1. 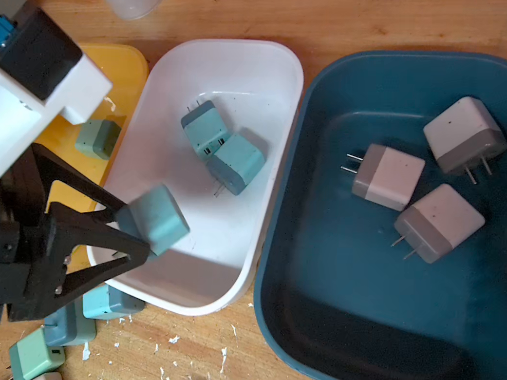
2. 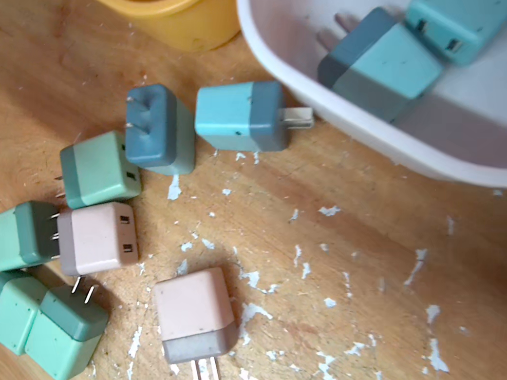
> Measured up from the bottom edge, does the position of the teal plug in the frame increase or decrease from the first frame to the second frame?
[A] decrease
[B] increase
A
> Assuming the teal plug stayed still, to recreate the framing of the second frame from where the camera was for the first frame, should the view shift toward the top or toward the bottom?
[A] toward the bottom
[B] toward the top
B
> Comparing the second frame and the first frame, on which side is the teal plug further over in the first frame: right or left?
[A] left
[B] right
B
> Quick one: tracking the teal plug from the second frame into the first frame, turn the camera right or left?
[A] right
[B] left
A
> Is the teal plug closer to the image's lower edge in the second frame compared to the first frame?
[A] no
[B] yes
B
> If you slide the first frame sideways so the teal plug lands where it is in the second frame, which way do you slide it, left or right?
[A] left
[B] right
A
